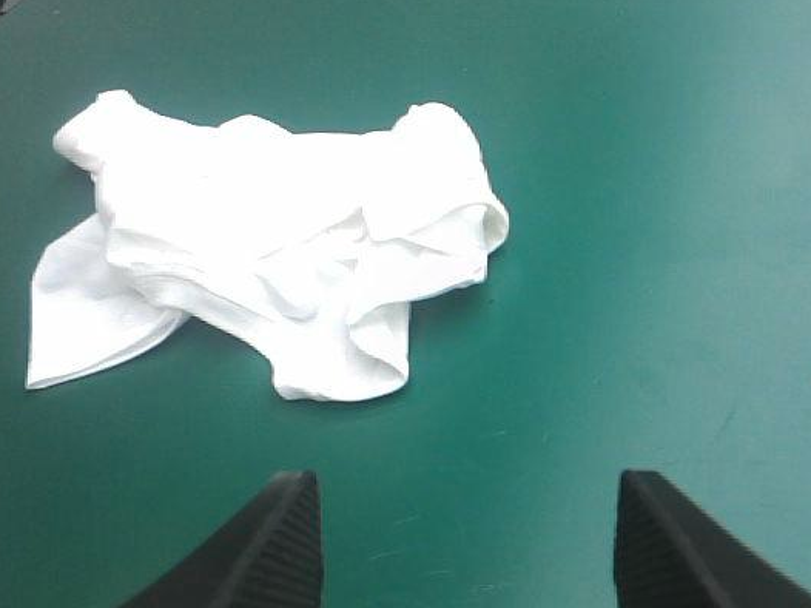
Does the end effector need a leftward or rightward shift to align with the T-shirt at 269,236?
left
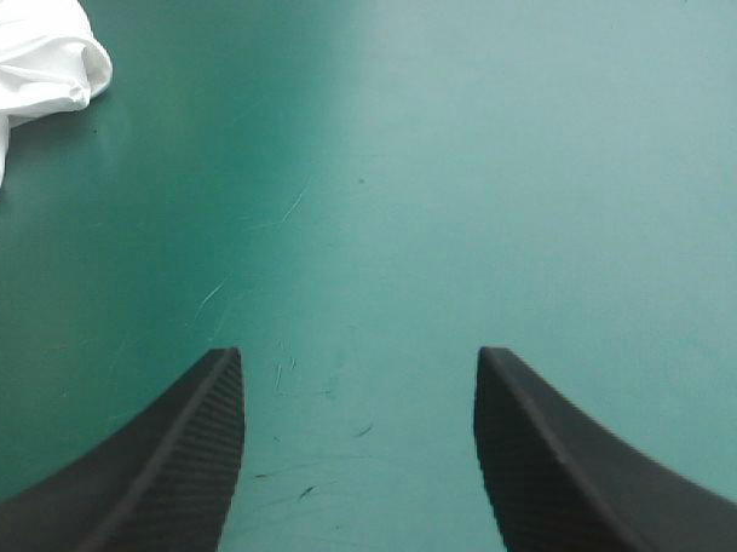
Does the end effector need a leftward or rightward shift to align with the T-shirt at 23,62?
left
